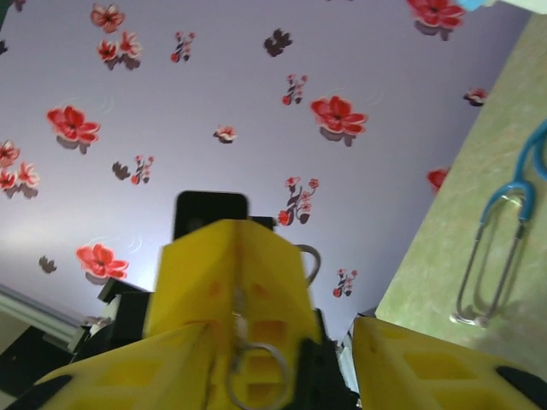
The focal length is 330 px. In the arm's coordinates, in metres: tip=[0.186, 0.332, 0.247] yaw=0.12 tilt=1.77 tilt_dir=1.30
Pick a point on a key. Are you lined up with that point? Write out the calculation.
Key: pixel (239, 313)
Spot straight below the gripper: (282, 335)
Error right in the image ≈ 0.002 m
Error up in the image ≈ -0.004 m
Image right, in the arm's axes = (cos(yaw), sin(yaw)) = (cos(0.12), sin(0.12)) = (0.993, 0.120)
Image up, in the arm's axes = (-sin(yaw), cos(yaw)) = (-0.120, 0.993)
Move = error right × image right + error up × image up = 0.002 × (0.993, 0.120) + (-0.004) × (-0.120, 0.993) = (0.002, -0.004) m
New position = tip + move = (0.186, 0.332) + (0.002, -0.004) = (0.188, 0.328) m
Distance to move = √(0.002² + (-0.004)²) = 0.004 m
Lined up (within 0.02 m)? 0.004 < 0.02, so yes
